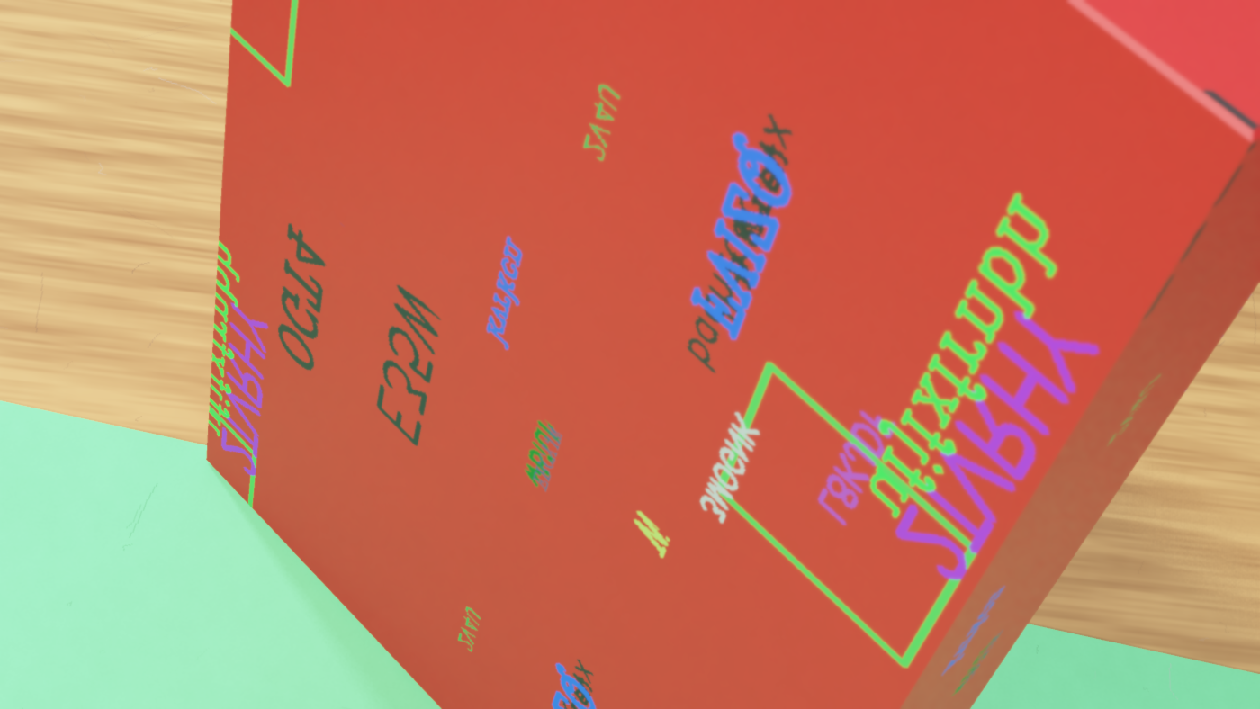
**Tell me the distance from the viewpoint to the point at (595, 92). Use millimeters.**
Somewhere near 327 mm.

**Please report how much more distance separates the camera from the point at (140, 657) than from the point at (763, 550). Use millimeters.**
125 mm more distance.

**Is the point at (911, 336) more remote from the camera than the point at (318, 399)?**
no

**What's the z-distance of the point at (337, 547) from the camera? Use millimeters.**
Close to 485 mm.

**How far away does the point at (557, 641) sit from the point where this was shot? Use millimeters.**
It's about 427 mm away.

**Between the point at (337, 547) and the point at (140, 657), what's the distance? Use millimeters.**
roughly 52 mm

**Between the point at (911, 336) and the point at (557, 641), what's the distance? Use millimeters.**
Looks like 152 mm.

